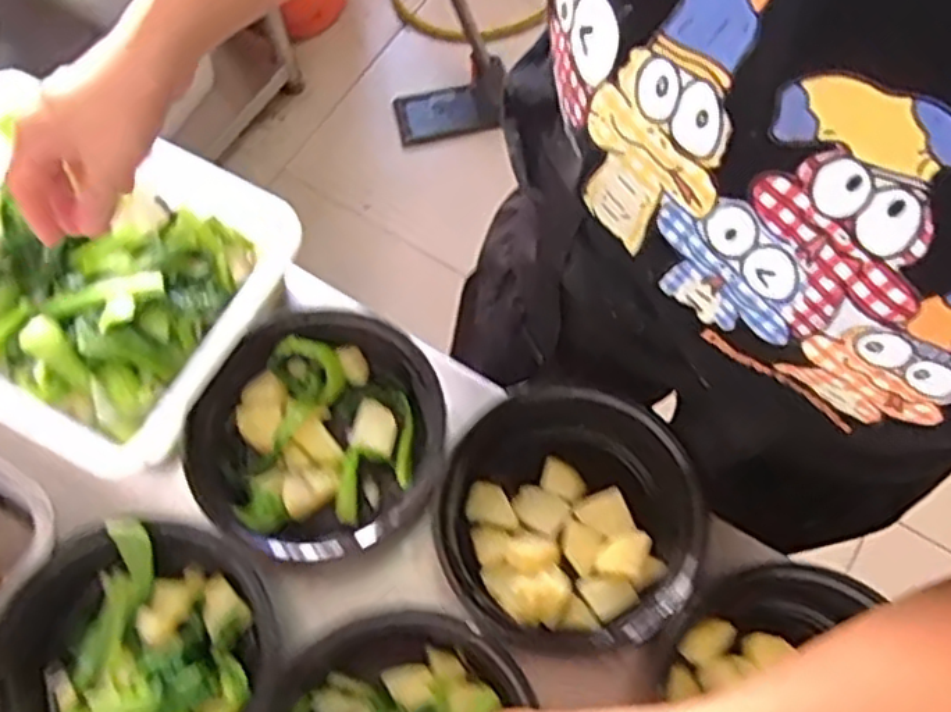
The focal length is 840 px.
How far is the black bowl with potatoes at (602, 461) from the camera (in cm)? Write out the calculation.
Opposite edges: (431, 519), (706, 519)
True span ≈ 17.2 cm
Span in pixels = 706 − 431 = 275 px
Depth = focal length × true span ÷ span in pixels = 840 × 17.2 ÷ 275 = 52.5 cm
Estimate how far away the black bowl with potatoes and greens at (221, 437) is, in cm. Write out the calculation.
Opposite edges: (183, 432), (446, 432)
True span ≈ 17.2 cm
Span in pixels = 446 − 183 = 263 px
Depth = focal length × true span ÷ span in pixels = 840 × 17.2 ÷ 263 = 54.9 cm
